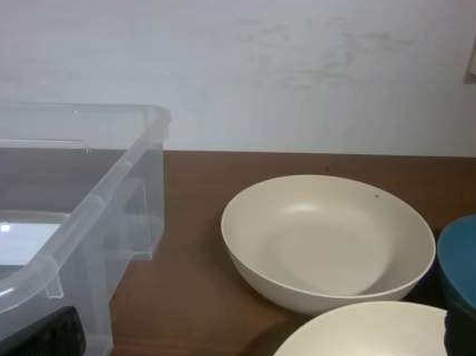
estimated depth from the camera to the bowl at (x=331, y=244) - 15.7 inches
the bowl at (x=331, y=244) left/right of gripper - right
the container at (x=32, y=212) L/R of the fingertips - left
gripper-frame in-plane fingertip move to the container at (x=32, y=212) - left by 10.8 inches, down by 5.1 inches
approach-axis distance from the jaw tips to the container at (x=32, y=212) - 12.3 inches
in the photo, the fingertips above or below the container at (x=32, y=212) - below
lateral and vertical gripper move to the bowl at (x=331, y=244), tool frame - right by 3.2 inches, down by 5.7 inches
